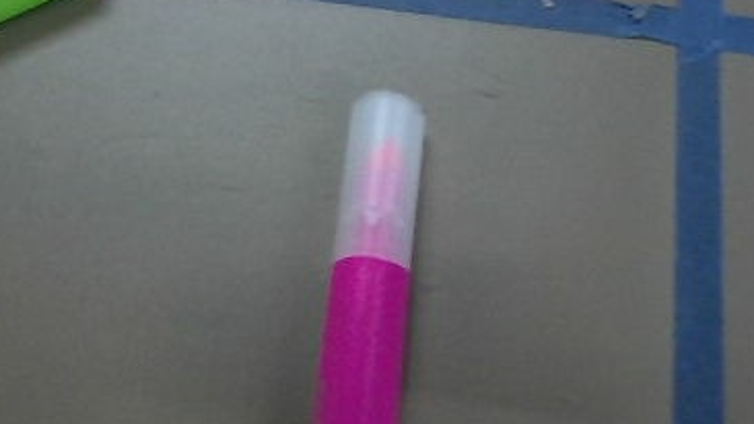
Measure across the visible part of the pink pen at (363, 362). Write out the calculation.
True size ≈ 1.5 cm
Opposite edges: (323, 358), (400, 366)
Size in the image = √((400 - 323)² + (366 - 358)²) = 77 px
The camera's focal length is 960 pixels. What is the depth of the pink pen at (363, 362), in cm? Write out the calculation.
Depth = focal length × true size / size in the image = 960 × 1.5 / 77 = 18.7 cm
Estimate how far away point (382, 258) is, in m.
0.185
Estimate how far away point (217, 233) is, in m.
0.197
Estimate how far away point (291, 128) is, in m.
0.208
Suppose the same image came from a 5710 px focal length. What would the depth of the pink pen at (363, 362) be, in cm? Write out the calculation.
Depth = focal length × true size / size in the image = 5710 × 1.5 / 77 = 111.2 cm
